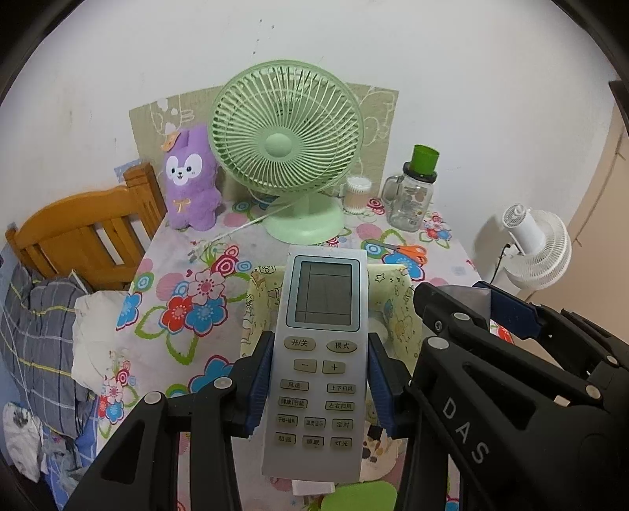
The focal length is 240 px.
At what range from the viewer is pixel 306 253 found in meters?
0.13

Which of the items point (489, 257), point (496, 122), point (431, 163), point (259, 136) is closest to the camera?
point (259, 136)

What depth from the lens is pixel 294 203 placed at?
474mm

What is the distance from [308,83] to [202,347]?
37.6 cm

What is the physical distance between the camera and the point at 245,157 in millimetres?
305

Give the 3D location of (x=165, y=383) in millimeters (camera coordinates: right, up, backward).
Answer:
(-212, -175, -257)

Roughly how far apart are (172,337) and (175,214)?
0.883 ft

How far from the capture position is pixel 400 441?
21.6 cm

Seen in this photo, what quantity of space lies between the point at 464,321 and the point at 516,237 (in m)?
0.72

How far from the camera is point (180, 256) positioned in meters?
0.43

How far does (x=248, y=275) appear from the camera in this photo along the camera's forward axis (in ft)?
1.32

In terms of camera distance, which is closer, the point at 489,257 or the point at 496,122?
the point at 496,122

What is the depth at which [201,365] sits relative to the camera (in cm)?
28.5

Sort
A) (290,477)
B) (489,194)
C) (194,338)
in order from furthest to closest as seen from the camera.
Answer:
1. (489,194)
2. (194,338)
3. (290,477)

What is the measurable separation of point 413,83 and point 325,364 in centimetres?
56.4

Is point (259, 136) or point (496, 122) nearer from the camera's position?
point (259, 136)

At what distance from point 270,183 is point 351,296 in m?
0.27

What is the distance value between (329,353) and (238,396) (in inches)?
1.86

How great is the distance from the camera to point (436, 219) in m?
0.56

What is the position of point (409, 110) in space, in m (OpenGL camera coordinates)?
(0.212, 0.333, -0.448)

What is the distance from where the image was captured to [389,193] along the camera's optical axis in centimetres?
50.9

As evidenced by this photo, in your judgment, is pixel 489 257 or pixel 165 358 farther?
pixel 489 257

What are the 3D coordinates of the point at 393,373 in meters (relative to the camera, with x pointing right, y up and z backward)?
(0.029, -0.042, -0.077)
